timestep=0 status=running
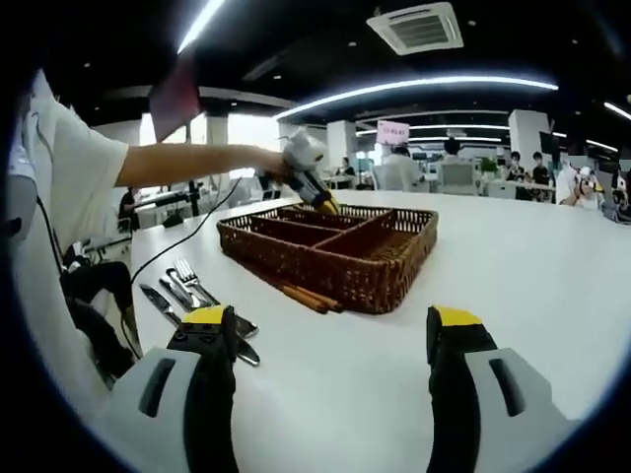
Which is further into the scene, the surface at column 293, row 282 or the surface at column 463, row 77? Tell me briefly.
Probably the surface at column 463, row 77.
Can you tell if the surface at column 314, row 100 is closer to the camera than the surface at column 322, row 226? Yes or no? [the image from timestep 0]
no
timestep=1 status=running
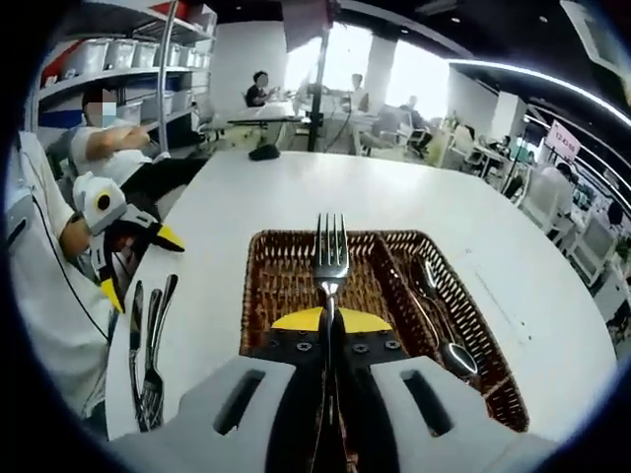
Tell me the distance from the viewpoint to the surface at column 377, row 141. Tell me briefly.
About 107.4 in.
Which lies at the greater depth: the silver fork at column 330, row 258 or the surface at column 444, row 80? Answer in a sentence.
I'd go with the surface at column 444, row 80.
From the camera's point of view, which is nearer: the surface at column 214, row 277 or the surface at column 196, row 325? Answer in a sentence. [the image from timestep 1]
Pretty sure it's the surface at column 196, row 325.
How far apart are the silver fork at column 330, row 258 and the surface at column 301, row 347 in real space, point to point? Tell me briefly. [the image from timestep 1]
Approximately 3.4 in.
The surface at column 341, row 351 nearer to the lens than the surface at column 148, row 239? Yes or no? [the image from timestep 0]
yes
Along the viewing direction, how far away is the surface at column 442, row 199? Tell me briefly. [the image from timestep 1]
Roughly 20.9 in.
